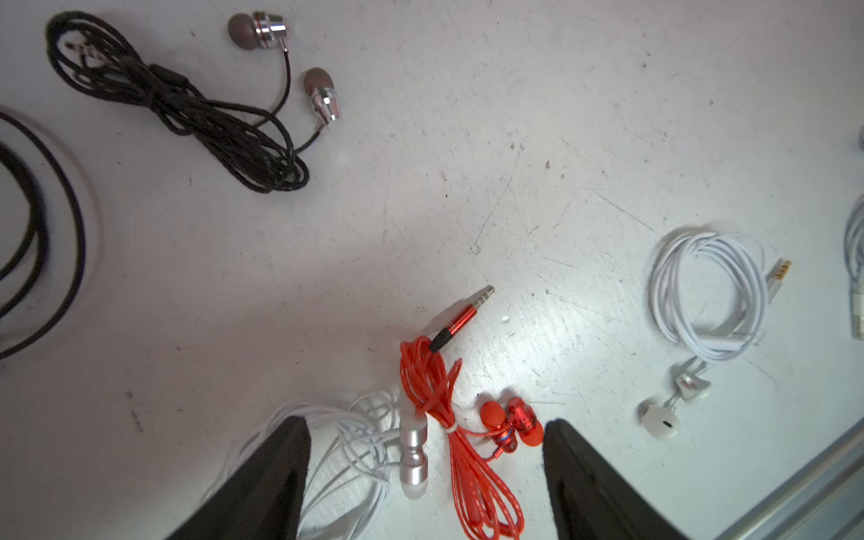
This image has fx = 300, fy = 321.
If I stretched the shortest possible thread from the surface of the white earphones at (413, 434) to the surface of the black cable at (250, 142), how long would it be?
9.7 cm

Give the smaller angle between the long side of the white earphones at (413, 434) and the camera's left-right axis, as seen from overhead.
90°

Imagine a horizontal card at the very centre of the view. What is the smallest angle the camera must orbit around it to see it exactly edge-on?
82°

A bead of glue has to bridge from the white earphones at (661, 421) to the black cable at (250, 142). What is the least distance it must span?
19.7 cm

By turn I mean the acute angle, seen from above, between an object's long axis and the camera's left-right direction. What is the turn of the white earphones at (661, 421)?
40°

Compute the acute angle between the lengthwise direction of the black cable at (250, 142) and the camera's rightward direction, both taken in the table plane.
29°

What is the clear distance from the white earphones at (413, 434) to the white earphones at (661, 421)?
11.4 cm

